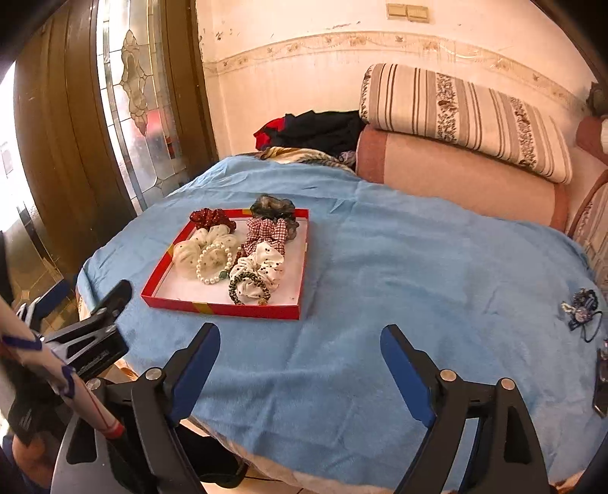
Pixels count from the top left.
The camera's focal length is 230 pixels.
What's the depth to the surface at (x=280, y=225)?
The surface at (x=280, y=225) sits about 38.8 cm away.

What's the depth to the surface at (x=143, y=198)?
The surface at (x=143, y=198) sits about 89.5 cm away.

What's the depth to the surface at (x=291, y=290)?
The surface at (x=291, y=290) sits about 35.1 cm away.

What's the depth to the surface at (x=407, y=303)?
The surface at (x=407, y=303) sits about 31.7 cm away.

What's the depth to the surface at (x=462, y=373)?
The surface at (x=462, y=373) sits about 21.7 cm away.

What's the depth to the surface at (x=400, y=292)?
The surface at (x=400, y=292) sits about 33.5 cm away.

